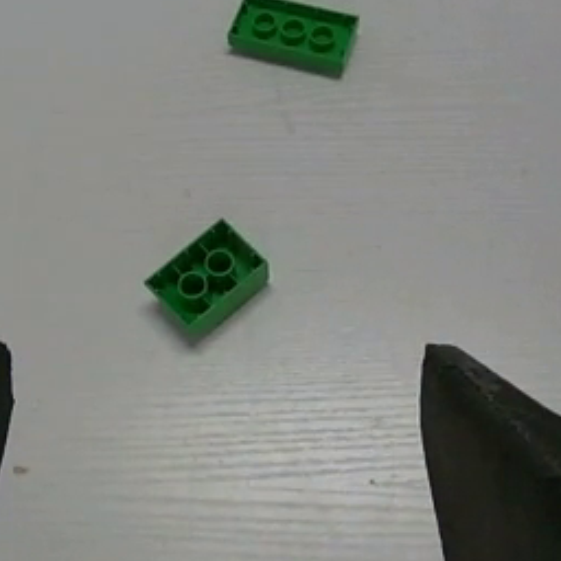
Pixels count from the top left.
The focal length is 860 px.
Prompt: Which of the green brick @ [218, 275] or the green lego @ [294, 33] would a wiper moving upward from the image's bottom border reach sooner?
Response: the green brick

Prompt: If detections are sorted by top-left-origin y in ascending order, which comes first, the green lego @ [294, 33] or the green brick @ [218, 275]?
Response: the green lego

